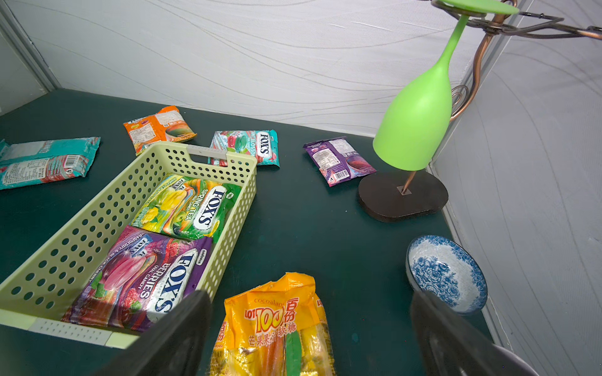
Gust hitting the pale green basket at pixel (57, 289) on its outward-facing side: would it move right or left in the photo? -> right
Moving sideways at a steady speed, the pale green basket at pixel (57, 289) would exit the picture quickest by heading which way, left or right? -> left
